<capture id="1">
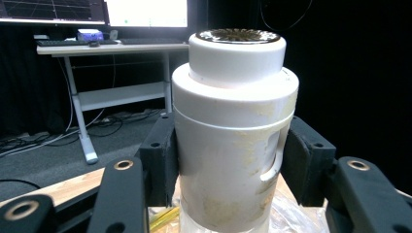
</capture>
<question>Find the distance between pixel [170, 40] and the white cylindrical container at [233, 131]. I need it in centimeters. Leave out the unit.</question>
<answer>183</answer>
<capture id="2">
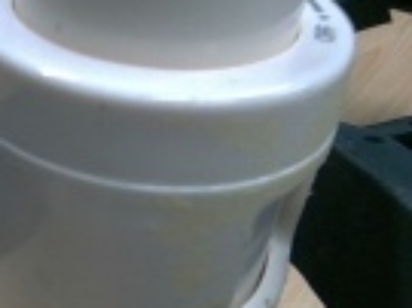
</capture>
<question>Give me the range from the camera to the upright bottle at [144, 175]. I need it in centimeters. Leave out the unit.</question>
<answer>7</answer>
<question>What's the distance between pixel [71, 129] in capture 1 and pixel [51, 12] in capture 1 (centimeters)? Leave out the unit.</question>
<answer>92</answer>
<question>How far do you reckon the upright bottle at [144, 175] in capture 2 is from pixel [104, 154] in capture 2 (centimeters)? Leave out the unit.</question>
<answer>1</answer>
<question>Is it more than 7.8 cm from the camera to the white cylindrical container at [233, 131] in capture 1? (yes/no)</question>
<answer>No</answer>
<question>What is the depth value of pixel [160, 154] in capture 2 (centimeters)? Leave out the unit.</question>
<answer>7</answer>
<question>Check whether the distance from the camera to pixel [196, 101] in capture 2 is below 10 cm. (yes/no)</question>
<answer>Yes</answer>
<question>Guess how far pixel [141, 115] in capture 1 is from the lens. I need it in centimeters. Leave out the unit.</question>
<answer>226</answer>
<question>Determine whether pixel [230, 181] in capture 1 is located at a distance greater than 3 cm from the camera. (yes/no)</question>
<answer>Yes</answer>
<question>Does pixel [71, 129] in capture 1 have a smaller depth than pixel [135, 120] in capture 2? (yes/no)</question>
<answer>No</answer>
